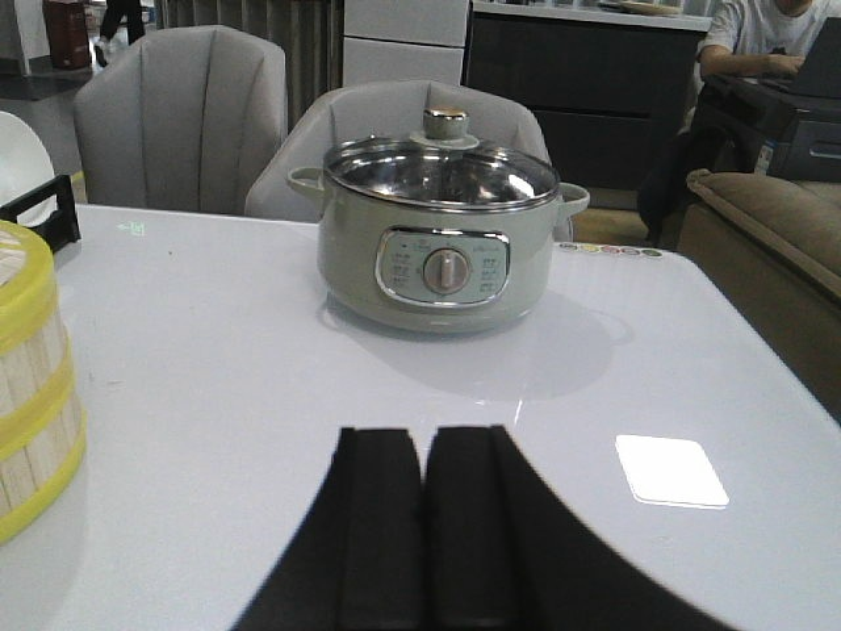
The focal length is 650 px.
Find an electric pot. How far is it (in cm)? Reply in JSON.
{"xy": [439, 217], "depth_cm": 55.8}
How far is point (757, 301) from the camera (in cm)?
135.9
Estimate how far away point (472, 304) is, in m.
0.589
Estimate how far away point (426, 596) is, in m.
0.078
